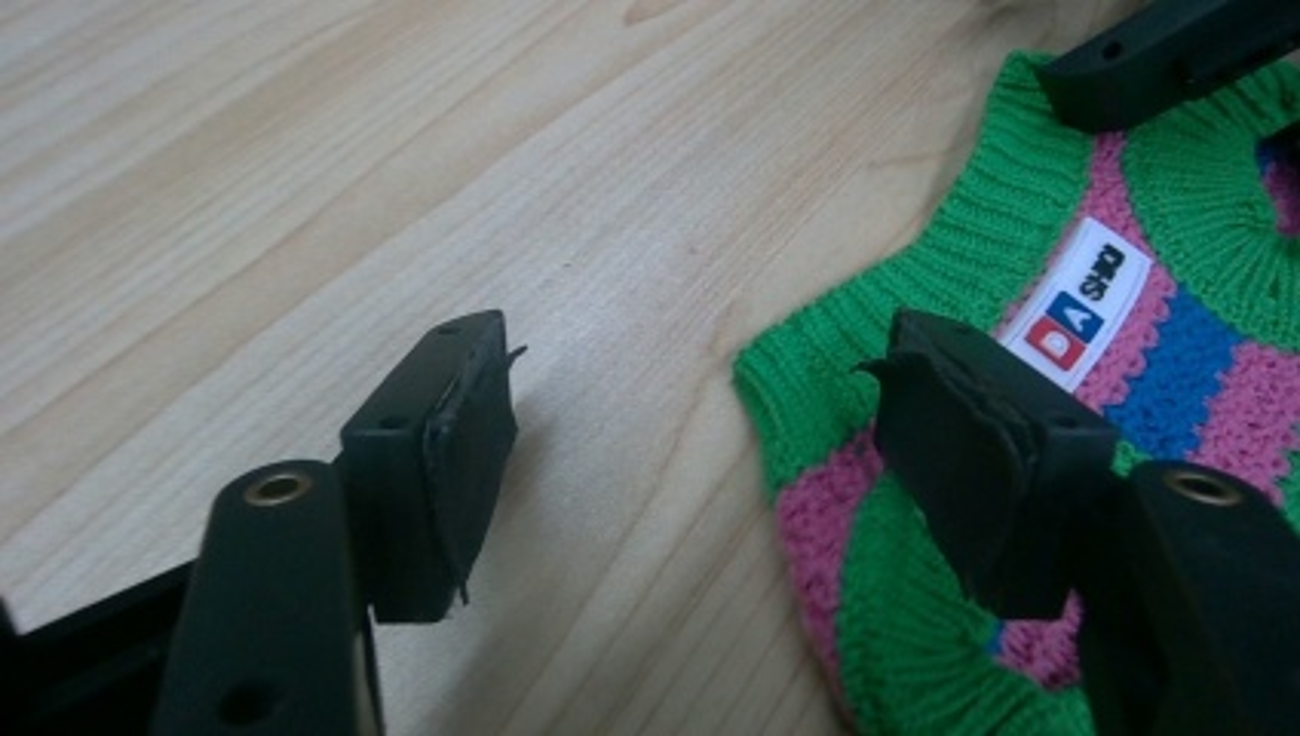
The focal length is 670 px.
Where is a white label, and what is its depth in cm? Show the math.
Pixel: (1059, 335)
Endpoints: (1044, 279), (1117, 330)
Span in the image = sqrt((1117 - 1044)**2 + (330 - 279)**2) = 89 px
Actual span ~ 1.5 cm
Distance from the camera = focal length * actual span / span in the image = 670 * 1.5 / 89 = 11.3 cm
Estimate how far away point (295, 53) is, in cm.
14.0
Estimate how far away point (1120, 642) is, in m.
0.06
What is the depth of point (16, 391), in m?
0.11
